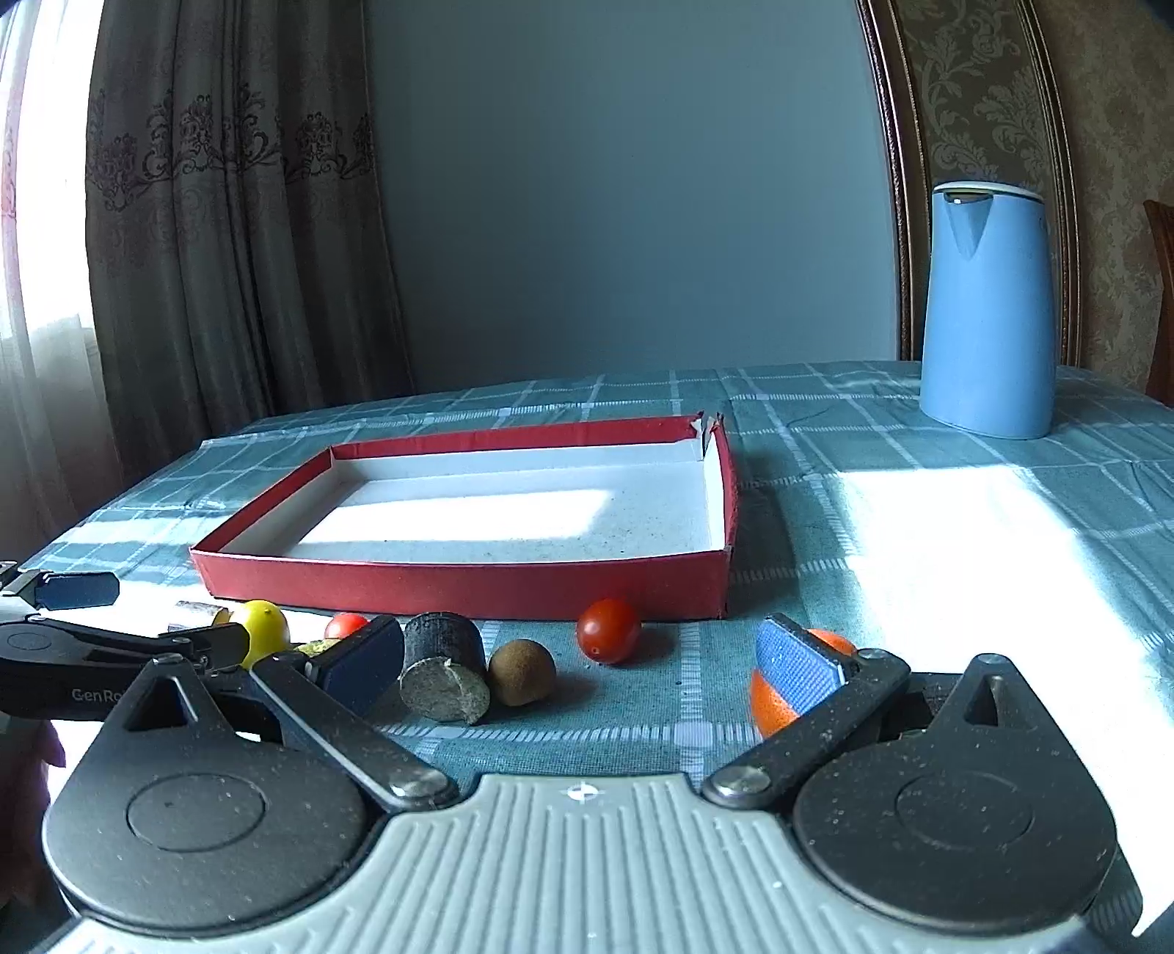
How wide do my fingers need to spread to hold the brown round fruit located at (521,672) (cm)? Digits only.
2.5

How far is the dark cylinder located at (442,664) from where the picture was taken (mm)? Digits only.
186

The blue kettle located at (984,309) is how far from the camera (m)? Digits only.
0.366

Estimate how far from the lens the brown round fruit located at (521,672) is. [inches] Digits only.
7.6

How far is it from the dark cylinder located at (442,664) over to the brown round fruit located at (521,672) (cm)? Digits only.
2.9

